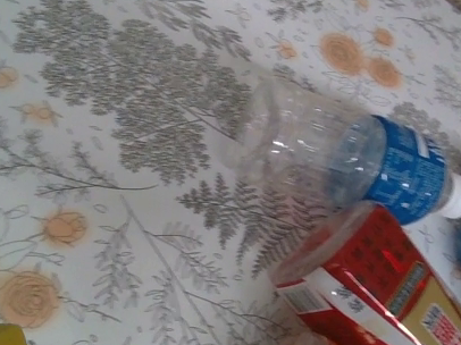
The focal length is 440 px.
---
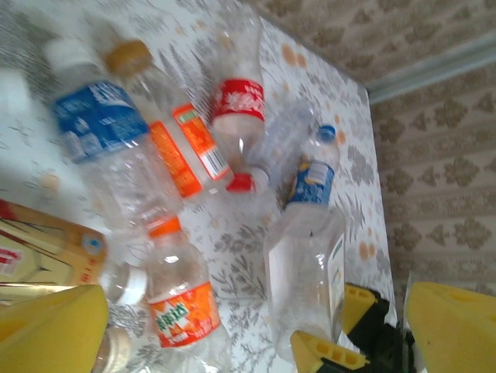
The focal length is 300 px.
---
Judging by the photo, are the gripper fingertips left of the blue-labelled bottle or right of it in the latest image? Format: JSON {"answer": "right"}
